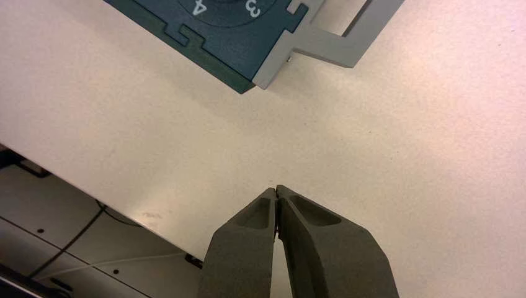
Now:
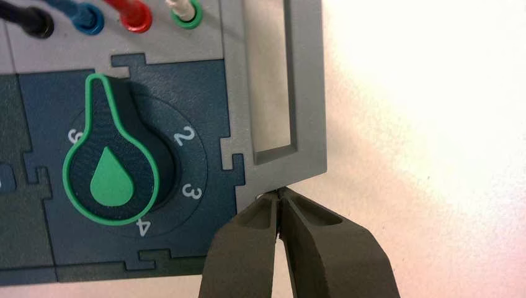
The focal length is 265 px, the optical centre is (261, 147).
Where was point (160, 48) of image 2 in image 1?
out of view
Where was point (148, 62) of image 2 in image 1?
out of view
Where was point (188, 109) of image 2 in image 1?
out of view
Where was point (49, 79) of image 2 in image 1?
out of view
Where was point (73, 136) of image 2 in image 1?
out of view
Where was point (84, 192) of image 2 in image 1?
out of view
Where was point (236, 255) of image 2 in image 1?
on the gripper
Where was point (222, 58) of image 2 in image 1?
out of view
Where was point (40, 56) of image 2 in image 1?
out of view
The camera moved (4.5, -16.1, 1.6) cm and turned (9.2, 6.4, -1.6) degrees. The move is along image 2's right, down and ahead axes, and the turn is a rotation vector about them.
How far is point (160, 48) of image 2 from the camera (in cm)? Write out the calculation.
Same point in image 1: out of view, so can't triangulate
Depth ≈ 11.9 cm
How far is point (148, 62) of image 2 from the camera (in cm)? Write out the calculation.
Same point in image 1: out of view, so can't triangulate
Depth ≈ 12.0 cm
